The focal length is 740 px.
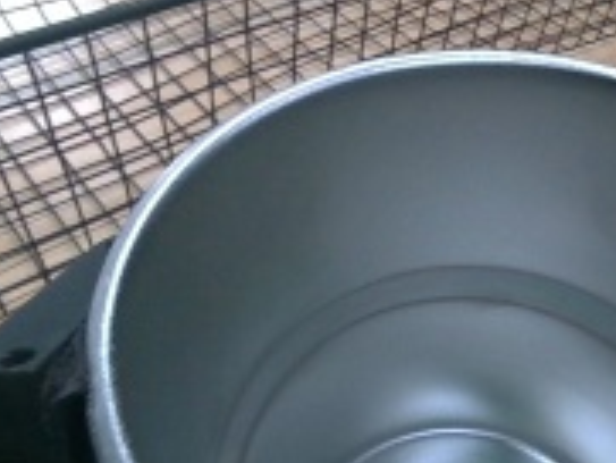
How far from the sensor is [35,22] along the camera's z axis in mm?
338

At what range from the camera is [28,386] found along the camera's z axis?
0.232 feet

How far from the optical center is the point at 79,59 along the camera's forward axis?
1.034 ft

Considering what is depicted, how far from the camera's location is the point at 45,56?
315 mm

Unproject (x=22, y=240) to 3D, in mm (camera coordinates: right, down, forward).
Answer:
(-87, 3, 252)

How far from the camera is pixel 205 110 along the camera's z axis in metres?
0.294

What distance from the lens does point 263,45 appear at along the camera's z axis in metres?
0.322

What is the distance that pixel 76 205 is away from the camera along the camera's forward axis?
24.5 centimetres

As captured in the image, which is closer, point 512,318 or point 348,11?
point 512,318

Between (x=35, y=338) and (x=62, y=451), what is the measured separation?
1.1 centimetres

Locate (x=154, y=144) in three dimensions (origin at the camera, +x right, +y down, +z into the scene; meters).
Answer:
(-0.053, -0.031, 0.282)

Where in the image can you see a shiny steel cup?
(529, 410)

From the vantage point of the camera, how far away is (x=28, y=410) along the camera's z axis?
7.2cm

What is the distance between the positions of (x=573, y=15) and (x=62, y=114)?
222 mm

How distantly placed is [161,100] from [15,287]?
0.095 m

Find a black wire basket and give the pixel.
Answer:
(69, 52)
